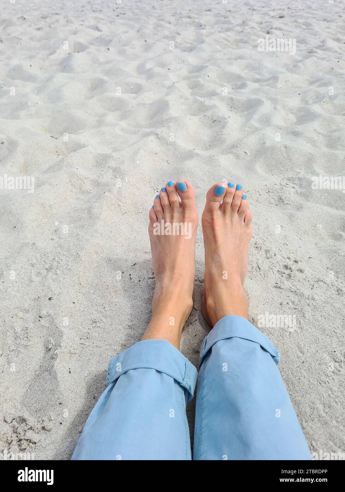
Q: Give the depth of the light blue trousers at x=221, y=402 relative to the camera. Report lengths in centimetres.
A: approx. 72.1 cm
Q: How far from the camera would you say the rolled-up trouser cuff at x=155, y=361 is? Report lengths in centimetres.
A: approx. 75.8 cm
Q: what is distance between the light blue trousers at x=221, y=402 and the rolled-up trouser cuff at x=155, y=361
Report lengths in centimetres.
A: approx. 13.2 cm
